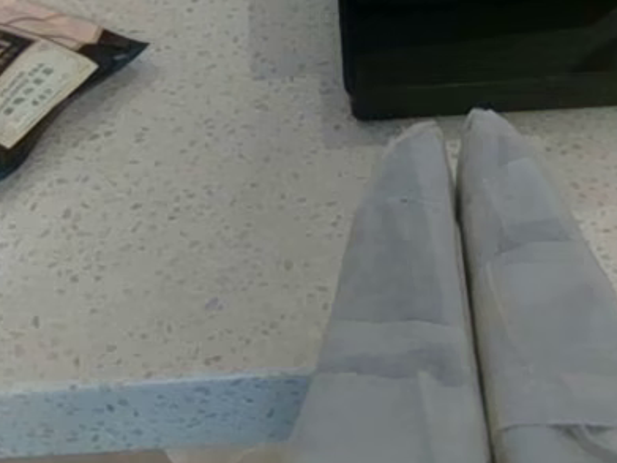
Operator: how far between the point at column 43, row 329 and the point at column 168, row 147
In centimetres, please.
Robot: 8.6 centimetres
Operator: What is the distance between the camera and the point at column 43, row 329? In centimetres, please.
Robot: 33.1 centimetres
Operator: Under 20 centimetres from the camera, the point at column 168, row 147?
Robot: no
